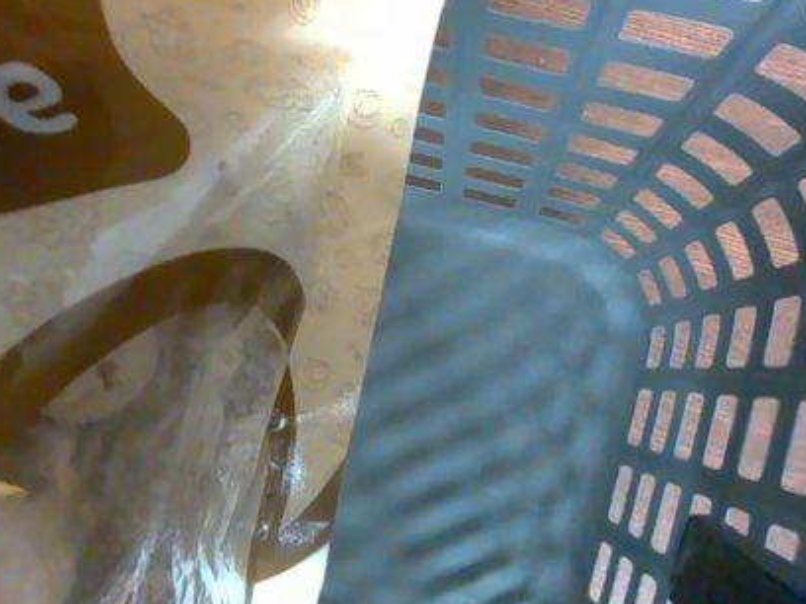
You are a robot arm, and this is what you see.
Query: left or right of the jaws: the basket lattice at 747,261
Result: right
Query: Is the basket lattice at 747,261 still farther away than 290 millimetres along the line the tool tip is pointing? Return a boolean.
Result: false
